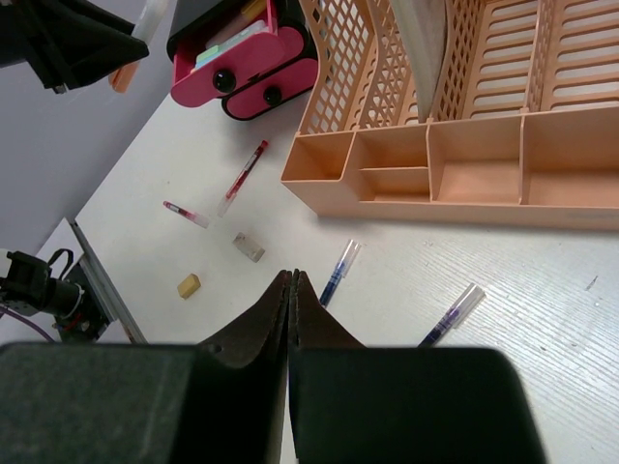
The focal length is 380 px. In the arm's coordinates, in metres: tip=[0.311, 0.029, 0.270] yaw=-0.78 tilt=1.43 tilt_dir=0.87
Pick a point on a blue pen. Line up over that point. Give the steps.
Blue pen: at (344, 261)
Where the gripper would land: (442, 380)
Gap right in the picture ≈ -0.088 m
Gap up in the picture ≈ 0.139 m
Picture right, in the arm's axes = (cos(yaw), sin(yaw)) = (cos(-0.78), sin(-0.78)) = (0.711, -0.703)
Picture up, in the arm's axes = (-sin(yaw), cos(yaw)) = (0.703, 0.711)
Move = gap right * picture right + gap up * picture up = -0.088 * (0.711, -0.703) + 0.139 * (0.703, 0.711) = (0.035, 0.161) m
Goal = tip + move = (0.311, 0.029) + (0.035, 0.161) = (0.346, 0.190) m
Distance to move = sqrt(0.035^2 + 0.161^2) = 0.165 m
Lined up before the move (within 0.02 m)? 0.165 >= 0.02, so no
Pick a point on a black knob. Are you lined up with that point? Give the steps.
Black knob: at (224, 81)
Where the gripper would land: (442, 380)
Gap right in the picture ≈ -0.183 m
Gap up in the picture ≈ 0.358 m
Picture right, in the arm's axes = (cos(yaw), sin(yaw)) = (cos(-0.78), sin(-0.78)) = (0.711, -0.703)
Picture up, in the arm's axes = (-sin(yaw), cos(yaw)) = (0.703, 0.711)
Move = gap right * picture right + gap up * picture up = -0.183 * (0.711, -0.703) + 0.358 * (0.703, 0.711) = (0.122, 0.383) m
Goal = tip + move = (0.311, 0.029) + (0.122, 0.383) = (0.433, 0.412) m
Distance to move = sqrt(0.122^2 + 0.383^2) = 0.402 m
Lined up (within 0.02 m)? 0.402 >= 0.02, so no
